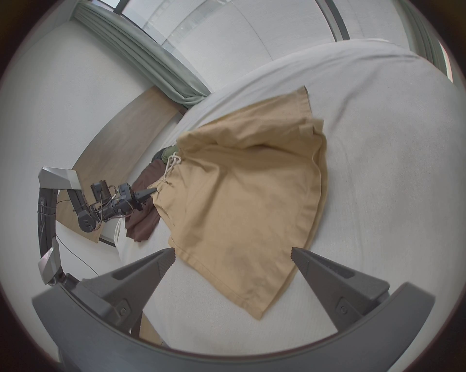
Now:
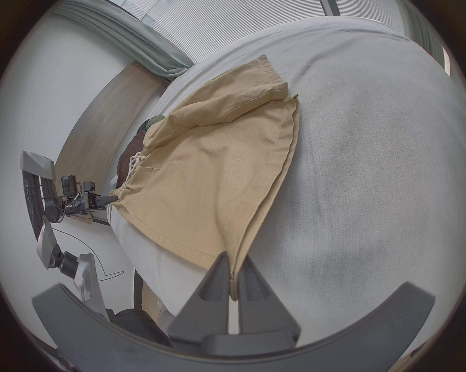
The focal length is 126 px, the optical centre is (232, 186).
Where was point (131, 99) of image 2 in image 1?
[149, 124]
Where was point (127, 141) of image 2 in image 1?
[142, 165]
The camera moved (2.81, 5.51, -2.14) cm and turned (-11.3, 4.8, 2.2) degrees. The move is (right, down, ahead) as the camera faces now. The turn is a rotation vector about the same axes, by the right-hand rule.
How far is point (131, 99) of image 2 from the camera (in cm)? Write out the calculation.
Same point in image 1: (149, 124)
Lens distortion: too large to triangulate
Depth by eye: about 75.8 cm
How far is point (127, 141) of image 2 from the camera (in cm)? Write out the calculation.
Same point in image 1: (142, 165)
Lens distortion: too large to triangulate
Depth by eye: about 80.5 cm
